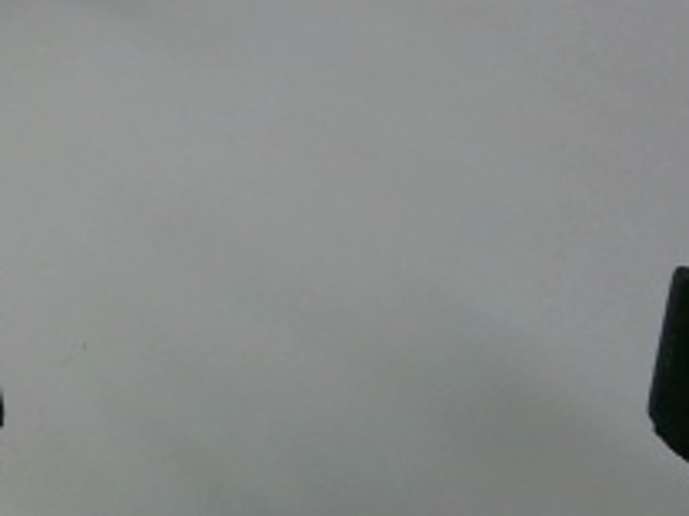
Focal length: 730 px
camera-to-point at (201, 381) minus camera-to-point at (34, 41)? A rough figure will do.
about -8 centimetres
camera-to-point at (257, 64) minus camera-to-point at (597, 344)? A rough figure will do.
about 7 centimetres
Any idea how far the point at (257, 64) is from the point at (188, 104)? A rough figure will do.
about 3 centimetres
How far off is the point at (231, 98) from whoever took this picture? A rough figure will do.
about 25 centimetres
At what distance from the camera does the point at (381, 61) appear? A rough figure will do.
about 26 centimetres
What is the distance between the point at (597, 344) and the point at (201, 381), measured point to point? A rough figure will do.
about 10 centimetres
